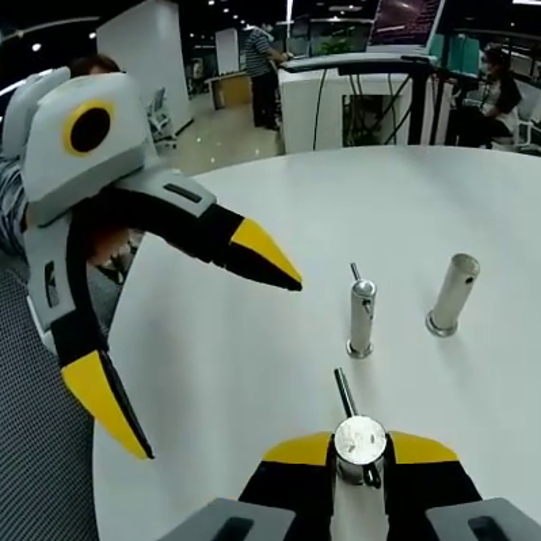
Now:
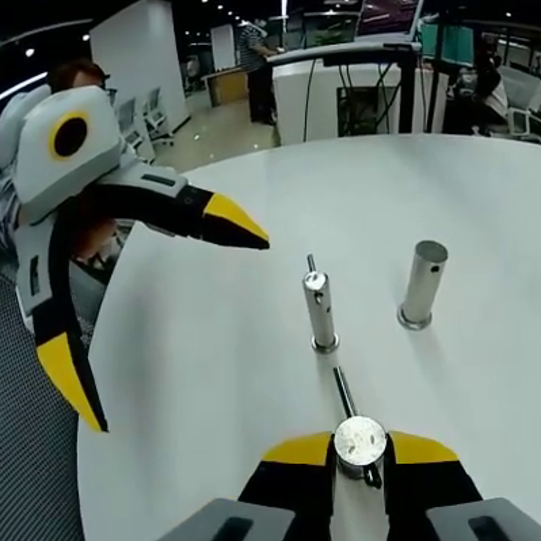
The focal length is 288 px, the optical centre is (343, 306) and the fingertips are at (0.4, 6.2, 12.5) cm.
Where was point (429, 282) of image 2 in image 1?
[460, 292]
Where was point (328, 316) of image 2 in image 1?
[370, 322]
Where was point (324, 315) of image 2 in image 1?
[368, 321]
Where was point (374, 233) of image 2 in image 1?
[398, 244]
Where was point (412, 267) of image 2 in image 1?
[446, 278]
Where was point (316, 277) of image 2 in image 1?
[366, 285]
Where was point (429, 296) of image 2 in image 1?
[458, 305]
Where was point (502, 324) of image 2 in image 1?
[519, 332]
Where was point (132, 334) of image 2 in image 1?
[152, 343]
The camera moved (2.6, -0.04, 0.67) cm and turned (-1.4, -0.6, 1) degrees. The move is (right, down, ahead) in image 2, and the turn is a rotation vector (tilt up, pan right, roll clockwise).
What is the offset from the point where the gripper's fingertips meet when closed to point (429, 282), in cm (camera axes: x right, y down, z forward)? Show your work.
Same point in image 1: (460, 292)
Lens distortion: too large to triangulate
Estimated depth: about 16.7 cm
Right of the camera = (x - centre x) * depth / focal length = (429 - 343) * 16.7 / 288 = 5.0 cm
Down from the camera = (y - centre y) * depth / focal length = (282 - 306) * 16.7 / 288 = -1.4 cm
Offset = (right, down, depth) - fingertips = (5.0, -1.4, 16.7) - (0.4, 6.2, 12.5) = (4.6, -7.6, 4.2) cm
Between the fingers? no
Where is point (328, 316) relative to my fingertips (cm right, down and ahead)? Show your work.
Same point in image 1: (370, 322)
Lens distortion: small
With the camera's turn undone = (370, 322) rotated by (1.4, 0.6, -1) degrees = (373, 314)
Shift in x = 373 - 328 = 45 px
Pixels from centre = 373 - 343 = 30 px
Depth = (focal length * move right - pixels from centre * move ahead) / shift = (288 * 2.6 - 30 * 0.67) / 45 = (748.8 - 20.1) / 45 = 728.7 / 45 = 16.2 cm
Right of the camera = (x - centre x) * depth / focal length = (328 - 343) * 16.2 / 288 = -0.8 cm
Down from the camera = (y - centre y) * depth / focal length = (316 - 306) * 16.2 / 288 = 0.6 cm
Offset = (right, down, depth) - fingertips = (-0.8, 0.6, 16.2) - (0.4, 6.2, 12.5) = (-1.2, -5.6, 3.7) cm
Between the fingers? no
